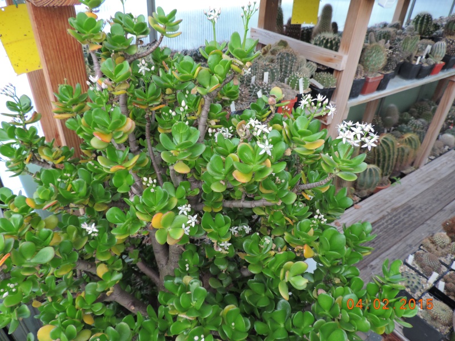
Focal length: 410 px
What is the distance between the camera and the plant branch located at (151, 151)?
0.85 m
is the wooden beam located at (58, 60) thinner than 0.046 m across
nope
Please give distance of the potted cactus on shelf located at (372, 63) from the plant branch located at (151, 151).
1.33 m
